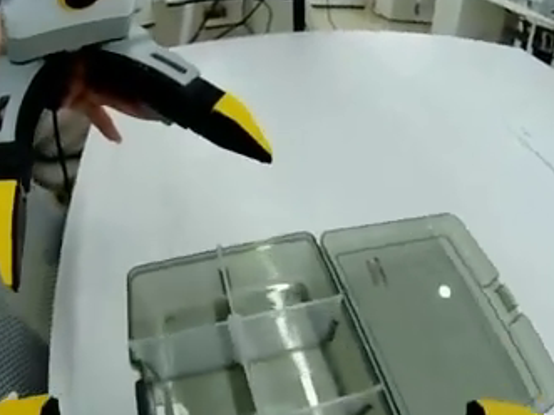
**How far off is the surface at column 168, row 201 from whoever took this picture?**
31.2cm, roughly.

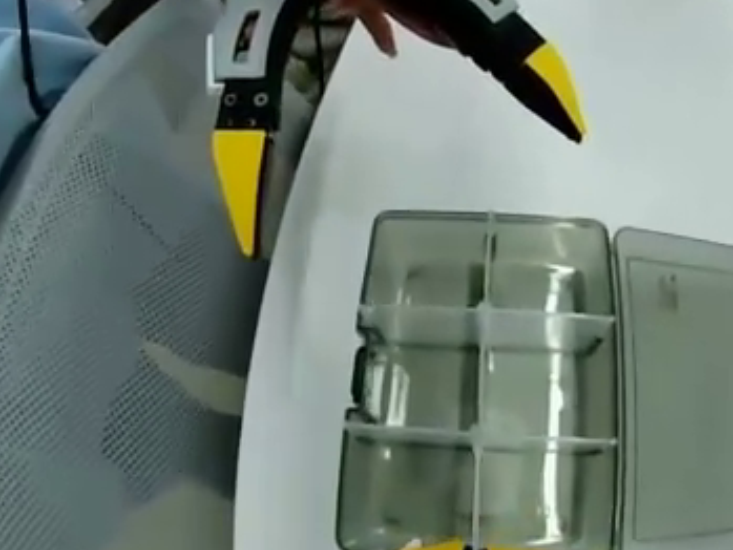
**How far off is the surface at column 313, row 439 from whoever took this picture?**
22.9cm, roughly.

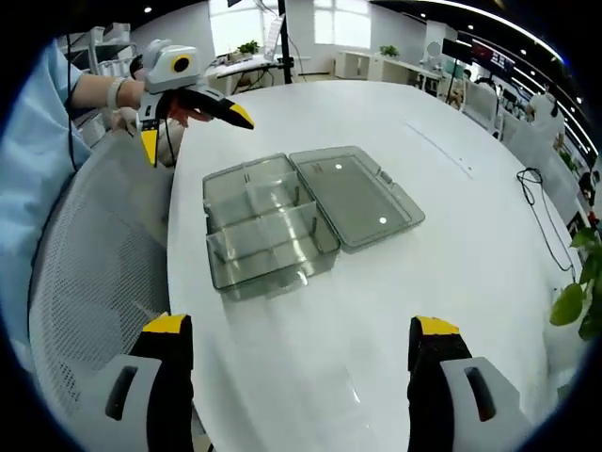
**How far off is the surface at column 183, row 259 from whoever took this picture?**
21.7cm, roughly.

